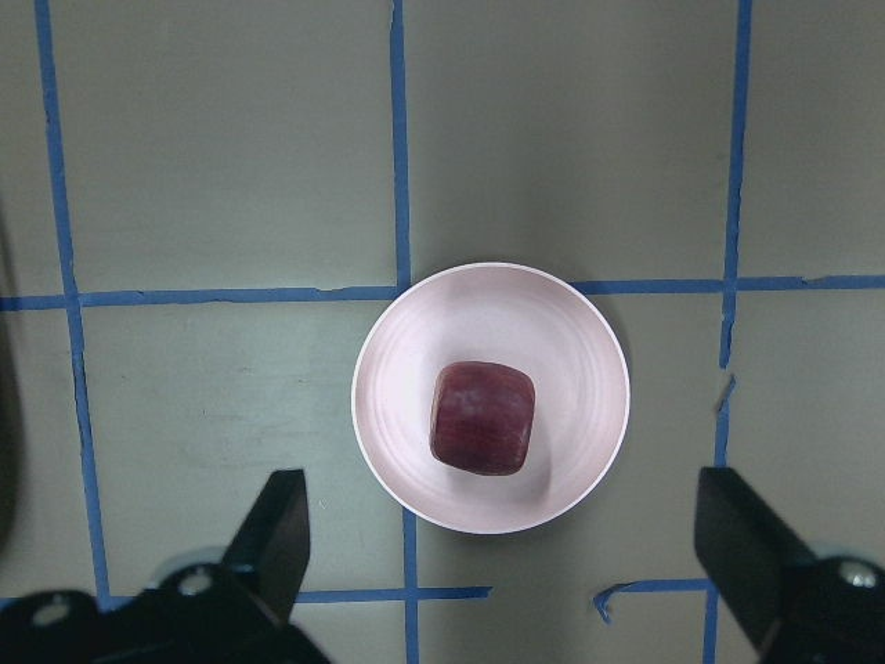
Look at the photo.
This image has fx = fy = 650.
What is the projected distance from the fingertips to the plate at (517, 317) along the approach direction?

30.9 centimetres

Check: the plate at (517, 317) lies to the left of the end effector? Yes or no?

no

